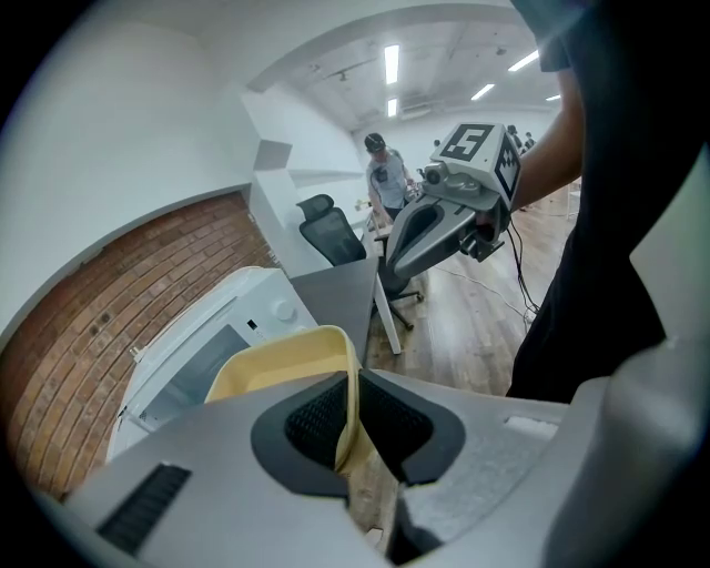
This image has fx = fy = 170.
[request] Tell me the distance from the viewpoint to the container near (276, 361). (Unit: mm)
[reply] 163 millimeters or so.
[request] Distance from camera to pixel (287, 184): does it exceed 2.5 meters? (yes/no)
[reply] No.
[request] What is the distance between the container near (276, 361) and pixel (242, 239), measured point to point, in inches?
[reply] About 43 inches, straight-line.
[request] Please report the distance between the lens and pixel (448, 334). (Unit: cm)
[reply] The camera is 111 centimeters from pixel (448, 334).
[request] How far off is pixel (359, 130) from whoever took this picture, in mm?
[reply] It's roughly 3680 millimeters from the lens.
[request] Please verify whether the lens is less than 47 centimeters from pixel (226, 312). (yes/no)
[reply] Yes.
